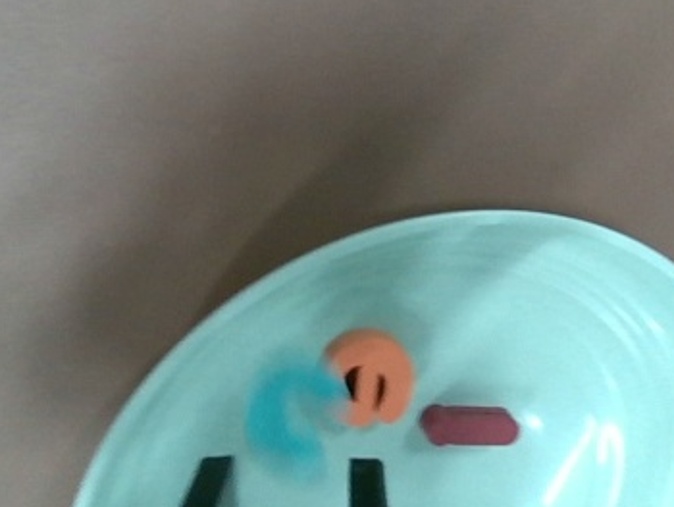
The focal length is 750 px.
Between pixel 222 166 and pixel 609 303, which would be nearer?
pixel 222 166

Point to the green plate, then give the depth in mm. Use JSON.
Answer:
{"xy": [640, 307], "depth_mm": 200}

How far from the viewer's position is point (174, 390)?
0.176 meters

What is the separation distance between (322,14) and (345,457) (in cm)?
11.6

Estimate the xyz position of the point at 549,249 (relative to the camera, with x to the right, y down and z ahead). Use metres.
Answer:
(0.053, -0.001, 0.185)

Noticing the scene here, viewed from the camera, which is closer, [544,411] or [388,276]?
[388,276]

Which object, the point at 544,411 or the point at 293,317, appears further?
the point at 544,411

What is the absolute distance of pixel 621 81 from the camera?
0.197m

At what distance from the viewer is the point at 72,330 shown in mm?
184

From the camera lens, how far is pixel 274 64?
0.175 metres

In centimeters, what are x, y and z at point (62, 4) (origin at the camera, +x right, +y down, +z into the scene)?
(-6.0, -5.4, 16.0)

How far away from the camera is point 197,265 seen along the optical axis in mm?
186

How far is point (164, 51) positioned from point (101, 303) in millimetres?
63

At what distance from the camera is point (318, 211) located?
0.620 ft

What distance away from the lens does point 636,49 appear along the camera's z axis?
0.195 m

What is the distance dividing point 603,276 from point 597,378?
37 mm

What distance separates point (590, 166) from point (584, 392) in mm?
65

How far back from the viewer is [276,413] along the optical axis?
7.62 inches
